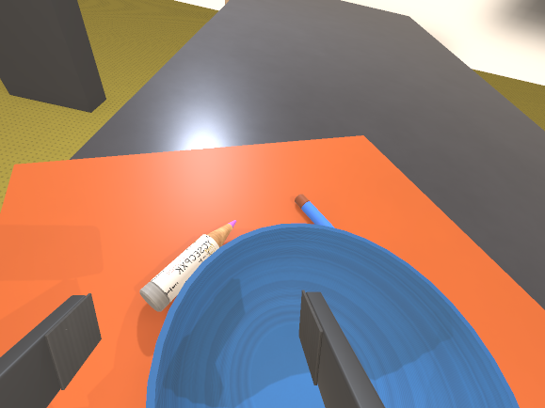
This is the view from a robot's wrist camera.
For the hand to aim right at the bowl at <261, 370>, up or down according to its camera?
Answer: down
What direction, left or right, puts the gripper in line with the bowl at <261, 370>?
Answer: right
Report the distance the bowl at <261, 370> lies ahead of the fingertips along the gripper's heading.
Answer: 21 millimeters
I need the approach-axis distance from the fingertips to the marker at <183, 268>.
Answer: 53 millimeters
